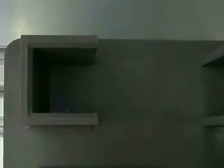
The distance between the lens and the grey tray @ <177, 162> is 17.7 centimetres.
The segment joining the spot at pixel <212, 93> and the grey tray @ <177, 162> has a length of 4.3 centimetres.
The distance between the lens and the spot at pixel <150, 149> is 17.6 centimetres.
